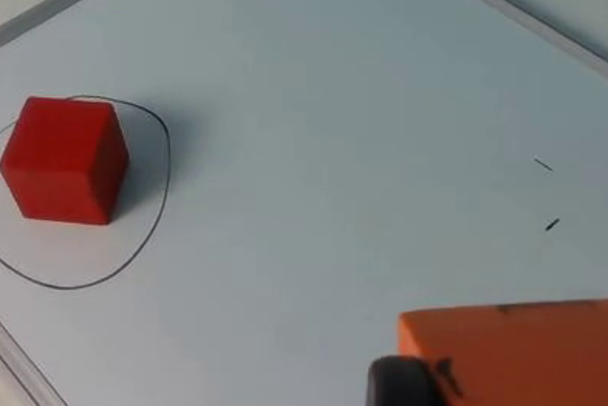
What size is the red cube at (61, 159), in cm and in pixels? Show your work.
Actual size ≈ 7.0 cm
Edge pixels: (4, 154), (127, 165)
Apparent size = √((127 - 4)² + (165 - 154)²) = 123 px
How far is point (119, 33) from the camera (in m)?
0.629
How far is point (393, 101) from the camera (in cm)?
57.6
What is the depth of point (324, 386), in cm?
46.3
